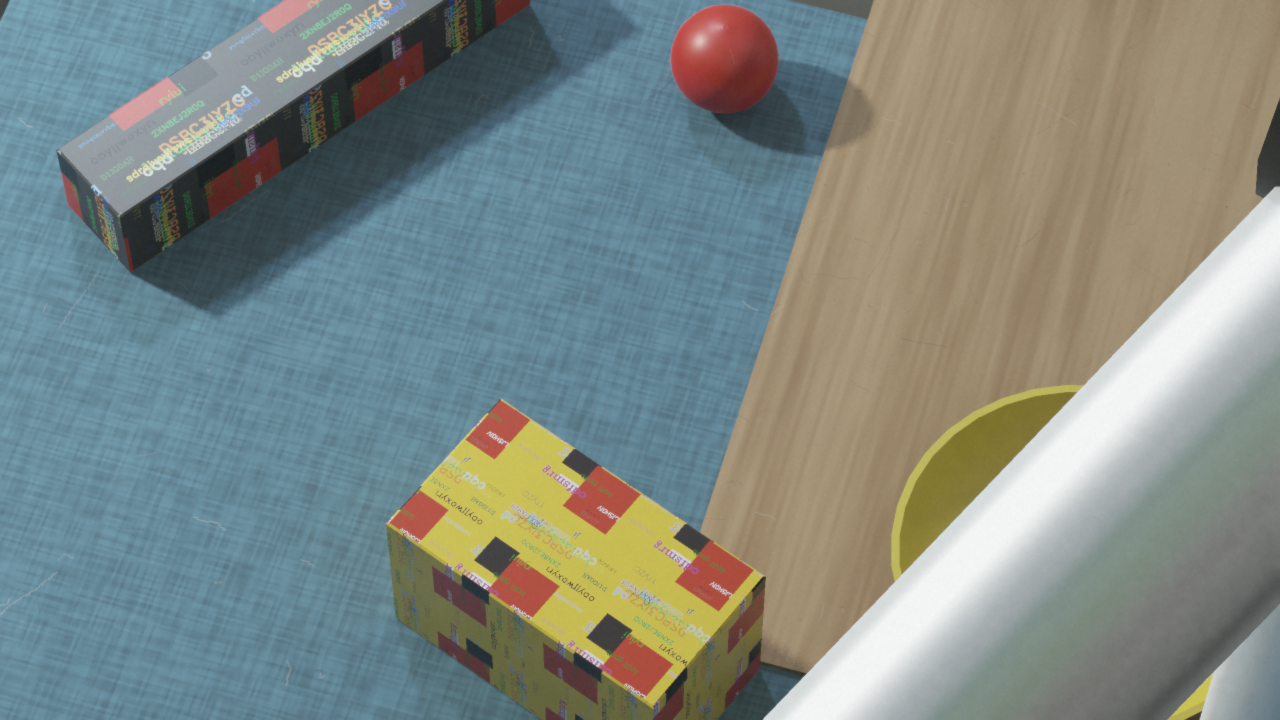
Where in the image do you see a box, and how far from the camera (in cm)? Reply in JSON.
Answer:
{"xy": [571, 583], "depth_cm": 141.8}

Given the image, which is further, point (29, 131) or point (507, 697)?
point (29, 131)

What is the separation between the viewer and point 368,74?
1.590 meters

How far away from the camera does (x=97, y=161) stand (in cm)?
155.0

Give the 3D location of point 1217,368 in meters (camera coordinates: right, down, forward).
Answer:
(0.128, 0.002, 0.885)

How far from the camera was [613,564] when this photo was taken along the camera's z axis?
1.422 metres

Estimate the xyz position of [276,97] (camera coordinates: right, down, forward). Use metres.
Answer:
(-0.142, -0.103, 1.566)

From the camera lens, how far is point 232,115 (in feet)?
5.124

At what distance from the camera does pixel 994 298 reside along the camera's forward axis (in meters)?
1.564

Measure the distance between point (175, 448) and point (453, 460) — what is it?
0.141 metres

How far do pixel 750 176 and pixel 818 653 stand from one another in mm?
215

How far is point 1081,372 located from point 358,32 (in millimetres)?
314

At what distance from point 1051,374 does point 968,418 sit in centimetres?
5.8

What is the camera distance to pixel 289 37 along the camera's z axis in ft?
5.188

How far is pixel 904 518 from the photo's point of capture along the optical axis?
1483mm

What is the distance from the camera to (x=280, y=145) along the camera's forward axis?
5.189 ft

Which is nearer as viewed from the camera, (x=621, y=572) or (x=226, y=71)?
(x=621, y=572)
